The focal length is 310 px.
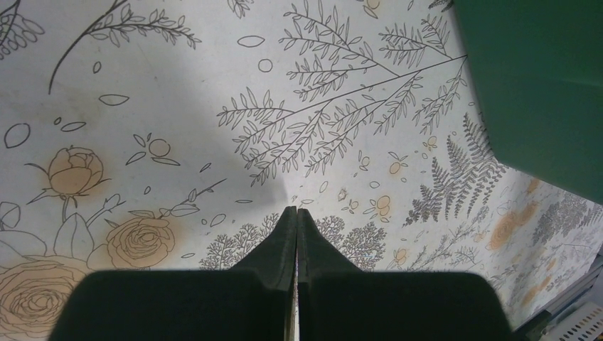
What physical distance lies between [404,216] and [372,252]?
0.112 feet

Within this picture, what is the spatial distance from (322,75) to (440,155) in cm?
11.5

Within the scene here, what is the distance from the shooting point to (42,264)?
116 millimetres

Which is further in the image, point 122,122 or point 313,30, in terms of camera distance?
point 313,30

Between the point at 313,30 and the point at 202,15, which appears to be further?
the point at 313,30

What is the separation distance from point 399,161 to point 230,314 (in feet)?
0.585

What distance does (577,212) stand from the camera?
41.2 cm

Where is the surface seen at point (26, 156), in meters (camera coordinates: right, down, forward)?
(-0.093, -0.006, 0.102)

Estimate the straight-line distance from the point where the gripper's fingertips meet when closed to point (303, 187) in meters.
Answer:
0.019

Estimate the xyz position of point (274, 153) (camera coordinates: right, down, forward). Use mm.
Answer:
(-14, -10, 148)

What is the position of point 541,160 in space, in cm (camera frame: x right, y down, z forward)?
(15.9, -0.9, 20.2)

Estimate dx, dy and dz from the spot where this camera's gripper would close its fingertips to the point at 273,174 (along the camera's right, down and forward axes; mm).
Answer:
(-12, -18, 2)

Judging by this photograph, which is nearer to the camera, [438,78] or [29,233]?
[29,233]

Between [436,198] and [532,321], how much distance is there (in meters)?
0.455

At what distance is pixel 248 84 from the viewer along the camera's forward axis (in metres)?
0.129

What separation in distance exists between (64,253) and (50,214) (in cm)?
1.8

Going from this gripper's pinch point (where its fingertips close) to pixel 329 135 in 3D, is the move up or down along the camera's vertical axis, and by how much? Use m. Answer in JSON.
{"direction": "up", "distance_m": 0.039}

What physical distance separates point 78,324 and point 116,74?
10.0cm

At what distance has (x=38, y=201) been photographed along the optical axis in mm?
108

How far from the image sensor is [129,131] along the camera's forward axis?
11.4cm

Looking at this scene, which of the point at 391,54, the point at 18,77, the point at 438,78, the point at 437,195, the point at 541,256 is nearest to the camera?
the point at 18,77

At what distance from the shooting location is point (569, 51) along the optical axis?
142mm

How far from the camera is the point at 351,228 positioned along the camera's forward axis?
0.196 meters

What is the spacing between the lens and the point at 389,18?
15.1 centimetres

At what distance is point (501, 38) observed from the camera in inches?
6.47

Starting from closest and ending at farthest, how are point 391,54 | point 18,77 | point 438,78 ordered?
point 18,77, point 391,54, point 438,78

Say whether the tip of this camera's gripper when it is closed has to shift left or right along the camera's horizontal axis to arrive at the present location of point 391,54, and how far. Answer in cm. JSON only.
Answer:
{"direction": "right", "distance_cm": 4.9}
